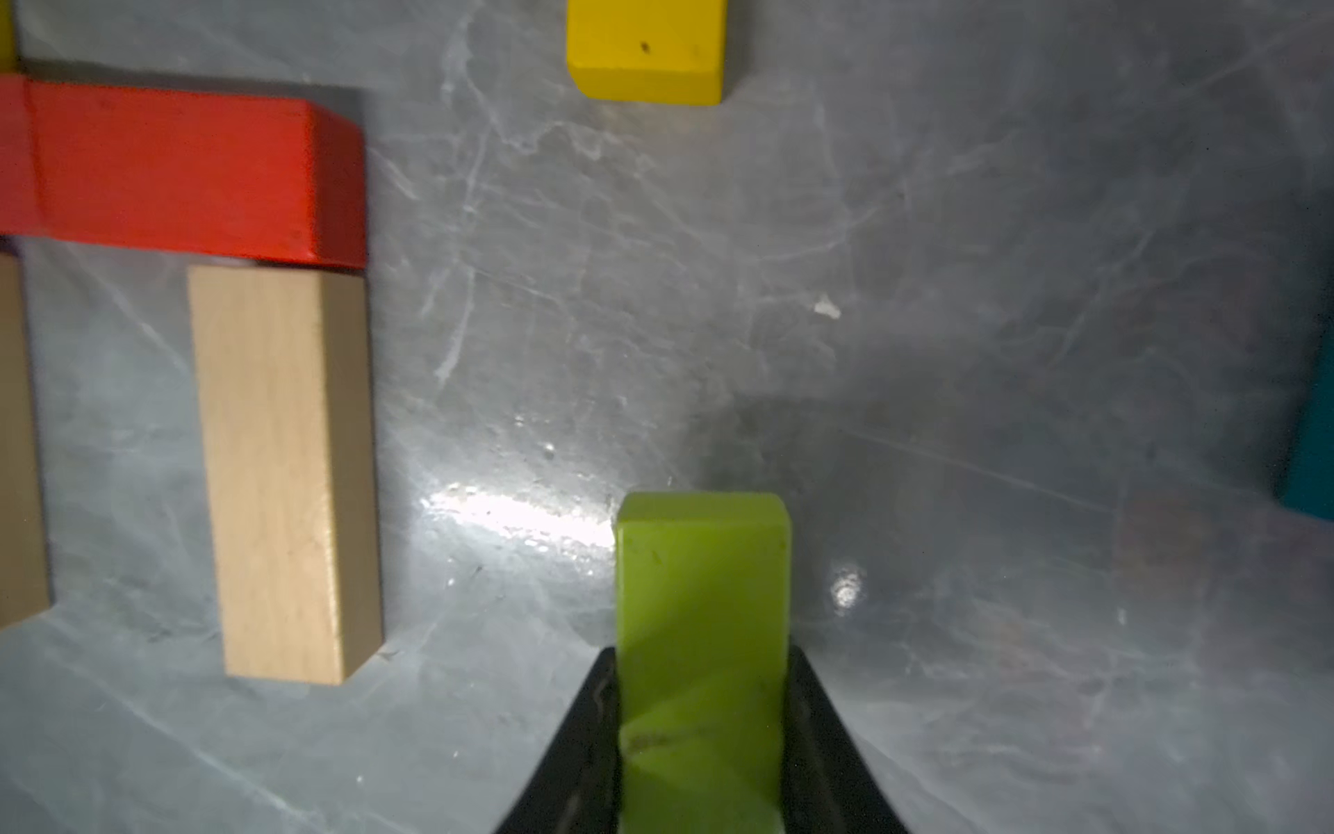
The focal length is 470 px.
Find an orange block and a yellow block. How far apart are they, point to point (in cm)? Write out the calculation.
Orange block: at (164, 169), depth ≈ 9.6 cm
Yellow block: at (641, 47), depth ≈ 8.7 cm
Difference in the image plane ≈ 10.0 cm
Depth difference = 9.6 - 8.7 = 0.9 cm
Total distance = sqrt(difference in the image plane^2 + depth difference^2) = sqrt(10.0^2 + 0.9^2) = 10.0 cm
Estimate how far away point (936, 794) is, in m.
0.12
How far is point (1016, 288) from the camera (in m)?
0.10
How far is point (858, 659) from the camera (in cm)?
11.8
